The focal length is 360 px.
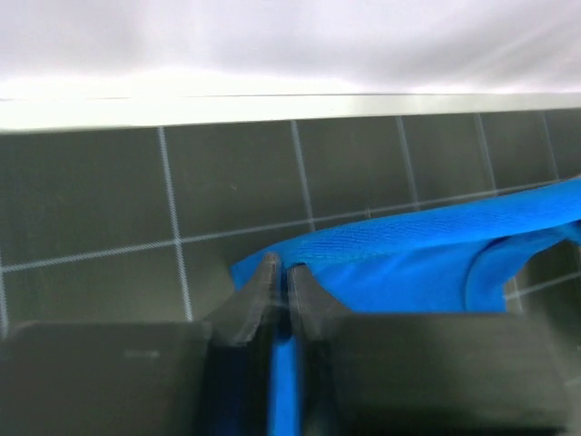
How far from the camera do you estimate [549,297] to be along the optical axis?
1.242ft

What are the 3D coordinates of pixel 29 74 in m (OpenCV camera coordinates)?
(-0.154, -0.085, 0.208)

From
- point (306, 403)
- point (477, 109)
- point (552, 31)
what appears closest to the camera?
point (306, 403)

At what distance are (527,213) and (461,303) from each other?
0.417 feet

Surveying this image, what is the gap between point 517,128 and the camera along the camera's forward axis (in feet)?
1.30

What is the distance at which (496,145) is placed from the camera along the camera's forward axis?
1.245 feet

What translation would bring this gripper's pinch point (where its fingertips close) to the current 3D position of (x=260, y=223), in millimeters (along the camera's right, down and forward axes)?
(-21, -15, 126)

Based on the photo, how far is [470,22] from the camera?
242mm

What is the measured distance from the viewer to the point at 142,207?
0.25m

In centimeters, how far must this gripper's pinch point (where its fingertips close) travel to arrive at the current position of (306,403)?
9.1

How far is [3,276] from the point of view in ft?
0.70

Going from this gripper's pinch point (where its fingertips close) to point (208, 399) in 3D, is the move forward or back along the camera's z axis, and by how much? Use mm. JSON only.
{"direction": "back", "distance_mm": 116}

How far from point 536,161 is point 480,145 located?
0.08 meters

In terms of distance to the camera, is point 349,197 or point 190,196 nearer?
point 190,196

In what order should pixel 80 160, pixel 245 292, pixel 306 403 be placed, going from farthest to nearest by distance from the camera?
pixel 80 160 → pixel 245 292 → pixel 306 403

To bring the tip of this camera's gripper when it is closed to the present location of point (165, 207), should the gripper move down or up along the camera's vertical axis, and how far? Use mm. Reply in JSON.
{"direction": "up", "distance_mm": 27}

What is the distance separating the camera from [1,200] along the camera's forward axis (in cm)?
21.8

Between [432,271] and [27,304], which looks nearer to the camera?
[27,304]

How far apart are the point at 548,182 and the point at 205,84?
38.7 cm

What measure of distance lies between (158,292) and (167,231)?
0.04m

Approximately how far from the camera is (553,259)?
0.39 metres

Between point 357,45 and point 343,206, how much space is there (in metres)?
0.12

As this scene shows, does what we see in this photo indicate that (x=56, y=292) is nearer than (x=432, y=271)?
Yes

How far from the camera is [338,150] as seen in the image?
0.31 m

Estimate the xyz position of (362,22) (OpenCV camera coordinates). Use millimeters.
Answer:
(44, -123, 220)

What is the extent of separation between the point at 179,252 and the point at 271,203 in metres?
0.08

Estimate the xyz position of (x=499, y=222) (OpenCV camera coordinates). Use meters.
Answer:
(0.098, 0.001, 0.167)
